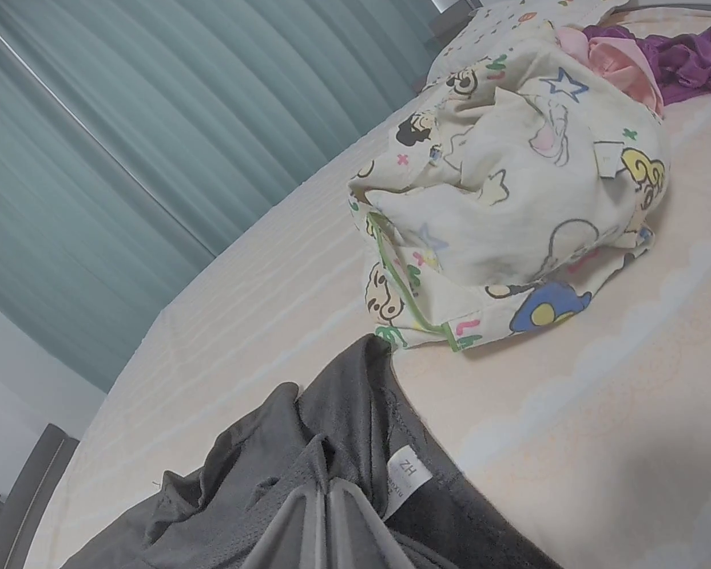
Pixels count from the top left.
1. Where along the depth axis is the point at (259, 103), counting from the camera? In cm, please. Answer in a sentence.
It's about 129.4cm away.
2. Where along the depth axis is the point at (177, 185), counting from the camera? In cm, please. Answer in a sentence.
It's about 135.9cm away.
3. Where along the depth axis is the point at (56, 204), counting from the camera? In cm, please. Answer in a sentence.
It's about 121.4cm away.
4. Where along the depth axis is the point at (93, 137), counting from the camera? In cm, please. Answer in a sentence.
It's about 114.0cm away.
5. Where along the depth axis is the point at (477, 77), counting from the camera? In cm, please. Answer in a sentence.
It's about 16.4cm away.
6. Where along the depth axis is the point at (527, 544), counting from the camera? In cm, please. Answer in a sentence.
It's about 6.8cm away.
